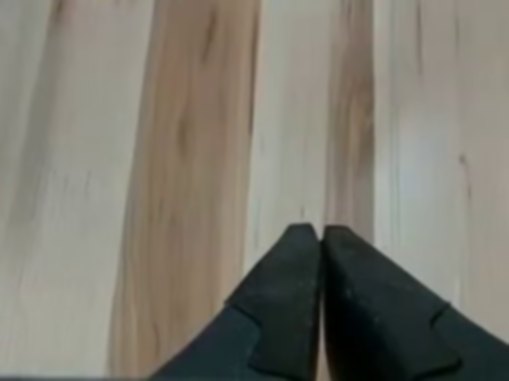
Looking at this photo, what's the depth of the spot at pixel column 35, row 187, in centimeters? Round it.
23 centimetres.

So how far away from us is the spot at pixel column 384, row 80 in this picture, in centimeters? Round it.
23 centimetres.

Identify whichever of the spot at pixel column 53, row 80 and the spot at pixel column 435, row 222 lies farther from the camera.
The spot at pixel column 53, row 80.

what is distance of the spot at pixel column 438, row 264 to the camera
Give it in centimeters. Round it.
21 centimetres.

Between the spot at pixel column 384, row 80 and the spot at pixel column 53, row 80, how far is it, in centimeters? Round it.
13 centimetres.

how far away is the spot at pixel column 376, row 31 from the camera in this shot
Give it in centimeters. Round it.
24 centimetres.

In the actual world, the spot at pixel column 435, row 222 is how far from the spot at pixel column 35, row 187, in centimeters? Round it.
14 centimetres.

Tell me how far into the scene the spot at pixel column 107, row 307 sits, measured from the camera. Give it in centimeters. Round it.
22 centimetres.

